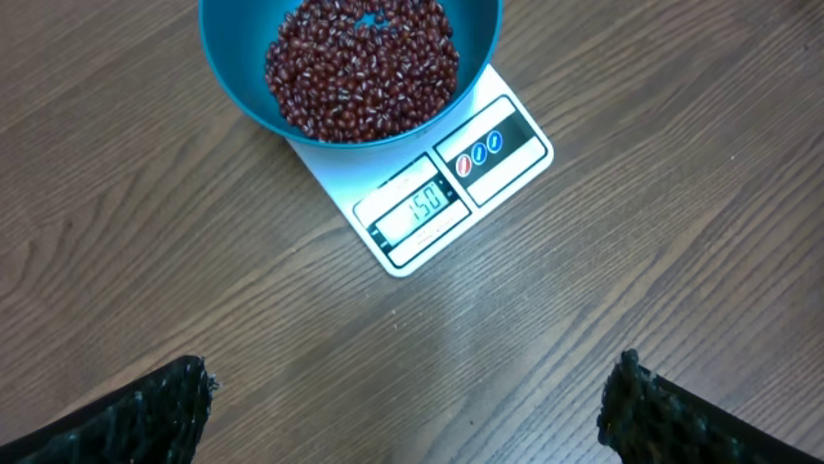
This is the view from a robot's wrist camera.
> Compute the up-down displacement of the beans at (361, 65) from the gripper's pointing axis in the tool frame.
up by 51 mm
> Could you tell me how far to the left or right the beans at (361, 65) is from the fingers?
left by 34 mm
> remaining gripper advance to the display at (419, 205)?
208 mm
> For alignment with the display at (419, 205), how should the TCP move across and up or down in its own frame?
right by 4 mm / down by 42 mm
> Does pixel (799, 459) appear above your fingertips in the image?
no
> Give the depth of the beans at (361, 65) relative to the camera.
270 mm
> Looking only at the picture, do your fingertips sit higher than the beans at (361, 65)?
no
